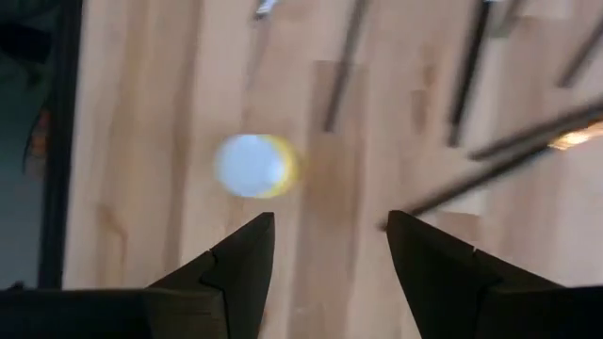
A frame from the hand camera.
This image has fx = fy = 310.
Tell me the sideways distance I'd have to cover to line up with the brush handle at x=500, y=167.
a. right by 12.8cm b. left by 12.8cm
a
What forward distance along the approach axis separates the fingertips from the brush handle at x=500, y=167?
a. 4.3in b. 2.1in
a
